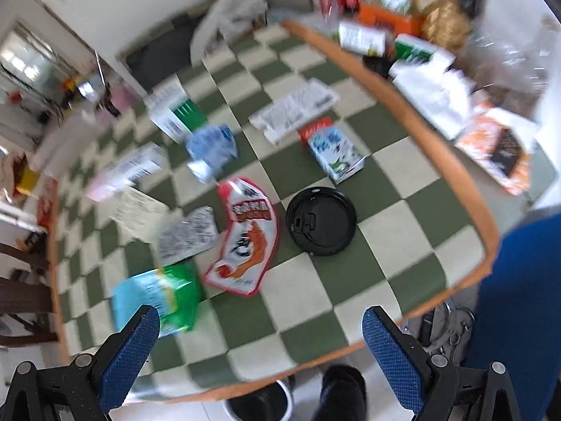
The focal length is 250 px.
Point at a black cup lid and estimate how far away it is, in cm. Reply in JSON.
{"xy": [321, 221], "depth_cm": 30.4}
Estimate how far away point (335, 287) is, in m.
0.28
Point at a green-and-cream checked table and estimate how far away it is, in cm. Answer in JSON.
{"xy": [414, 226], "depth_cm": 27.0}
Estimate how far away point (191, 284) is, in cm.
32.5
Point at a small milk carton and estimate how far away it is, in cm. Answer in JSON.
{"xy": [336, 151], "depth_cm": 30.8}
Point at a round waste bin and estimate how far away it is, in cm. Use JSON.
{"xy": [260, 408], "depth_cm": 80.6}
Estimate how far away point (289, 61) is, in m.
0.41
